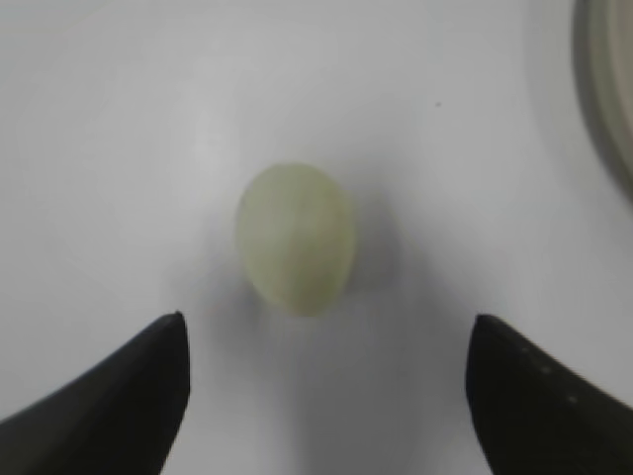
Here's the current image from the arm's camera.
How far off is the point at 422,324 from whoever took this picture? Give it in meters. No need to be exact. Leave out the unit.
0.21
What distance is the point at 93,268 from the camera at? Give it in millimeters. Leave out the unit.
195
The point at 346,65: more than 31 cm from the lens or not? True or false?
false
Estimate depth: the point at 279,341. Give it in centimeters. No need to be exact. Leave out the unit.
21
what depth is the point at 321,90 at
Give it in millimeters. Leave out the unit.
196
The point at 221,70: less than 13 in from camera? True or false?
true
